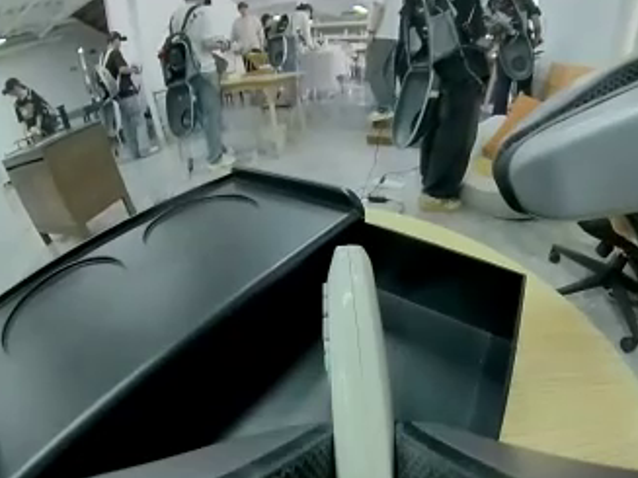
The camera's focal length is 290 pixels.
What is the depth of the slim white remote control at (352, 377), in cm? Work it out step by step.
Real size ≈ 2.2 cm
Opposite edges: (328, 380), (388, 375)
Size in the image = √((388 - 328)² + (380 - 375)²) = 60 px
Distance = focal length × real size / size in the image = 290 × 2.2 / 60 = 10.6 cm
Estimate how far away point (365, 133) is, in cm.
310.1
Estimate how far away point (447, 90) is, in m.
1.323
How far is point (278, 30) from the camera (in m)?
2.407
